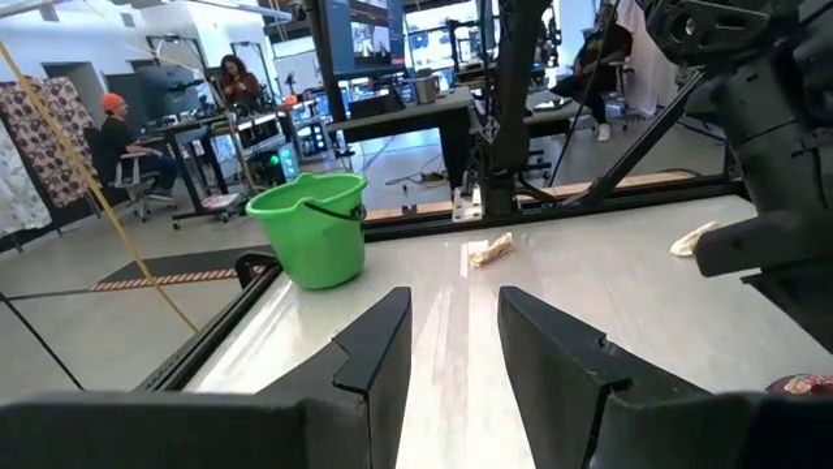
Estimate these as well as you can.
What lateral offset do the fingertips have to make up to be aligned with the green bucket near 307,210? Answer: The left-right offset of the green bucket near 307,210 with respect to the end effector is 15.1cm left.
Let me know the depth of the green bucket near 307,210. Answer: The green bucket near 307,210 appears at a camera distance of 52.3cm.
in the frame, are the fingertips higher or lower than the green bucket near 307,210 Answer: The fingertips are lower in the frame.
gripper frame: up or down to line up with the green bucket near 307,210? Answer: In the gripper's own frame, the vertical direction toward the green bucket near 307,210 is down.
